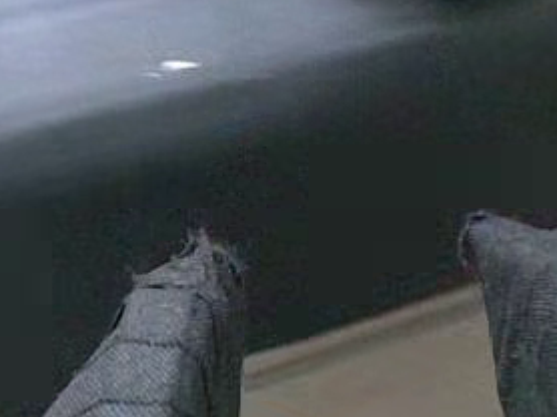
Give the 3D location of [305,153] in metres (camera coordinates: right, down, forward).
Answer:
(0.006, -0.013, 0.194)

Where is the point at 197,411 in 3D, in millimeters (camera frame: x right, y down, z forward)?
(-7, 18, 74)

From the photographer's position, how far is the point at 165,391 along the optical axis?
0.072m

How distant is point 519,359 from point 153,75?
0.421 ft

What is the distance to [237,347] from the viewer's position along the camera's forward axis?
100 millimetres

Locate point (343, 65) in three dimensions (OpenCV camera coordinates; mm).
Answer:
(16, -34, 194)

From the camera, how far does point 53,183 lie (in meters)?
0.179

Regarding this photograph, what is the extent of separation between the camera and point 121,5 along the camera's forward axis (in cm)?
21.9

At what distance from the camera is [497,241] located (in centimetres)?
9.7

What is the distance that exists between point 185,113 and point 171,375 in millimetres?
119

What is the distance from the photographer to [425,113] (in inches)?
7.93

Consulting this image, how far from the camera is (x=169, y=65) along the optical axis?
0.197 meters

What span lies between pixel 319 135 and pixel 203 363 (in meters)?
0.119

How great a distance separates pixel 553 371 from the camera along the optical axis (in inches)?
3.03

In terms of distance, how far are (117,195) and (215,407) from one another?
107mm

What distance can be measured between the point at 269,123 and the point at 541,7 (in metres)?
0.078

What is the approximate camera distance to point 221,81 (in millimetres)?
191
